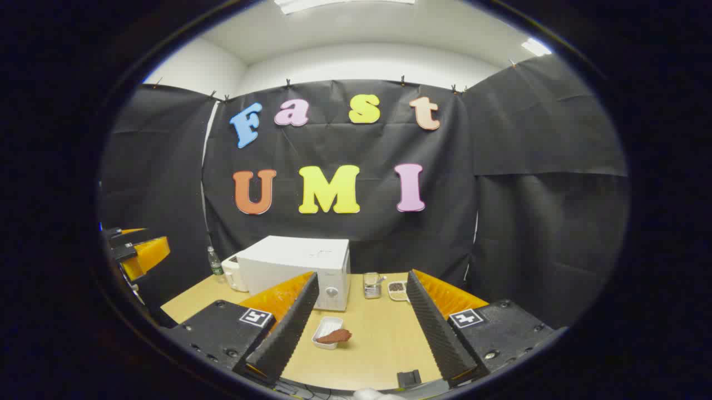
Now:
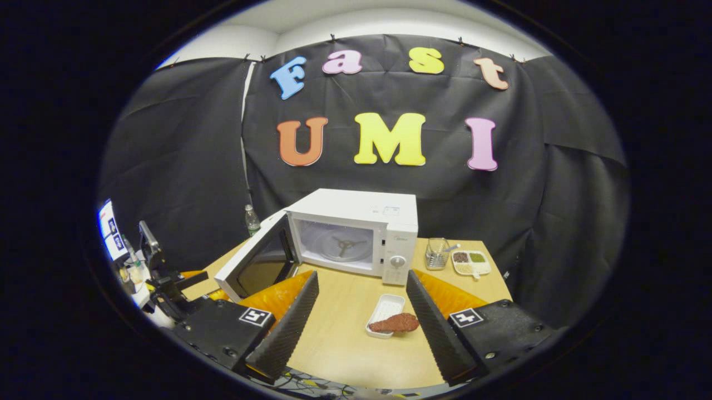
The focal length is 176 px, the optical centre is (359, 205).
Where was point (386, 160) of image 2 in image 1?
[326, 209]
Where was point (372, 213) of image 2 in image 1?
[308, 256]
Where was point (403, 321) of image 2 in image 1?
[340, 335]
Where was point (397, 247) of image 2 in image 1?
[329, 281]
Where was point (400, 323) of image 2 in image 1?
[338, 336]
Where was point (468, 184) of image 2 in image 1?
[399, 224]
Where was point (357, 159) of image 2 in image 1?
[301, 209]
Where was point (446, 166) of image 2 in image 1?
[378, 211]
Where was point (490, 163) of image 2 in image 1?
[418, 204]
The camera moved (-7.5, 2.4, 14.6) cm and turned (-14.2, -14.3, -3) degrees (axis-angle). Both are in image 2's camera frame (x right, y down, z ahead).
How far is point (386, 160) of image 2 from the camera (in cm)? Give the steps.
Match in image 1: (326, 209)
Lens distortion: too large to triangulate
Depth ≈ 87.5 cm
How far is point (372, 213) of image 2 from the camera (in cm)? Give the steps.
Match in image 1: (308, 256)
Lens distortion: too large to triangulate
Depth ≈ 51.5 cm
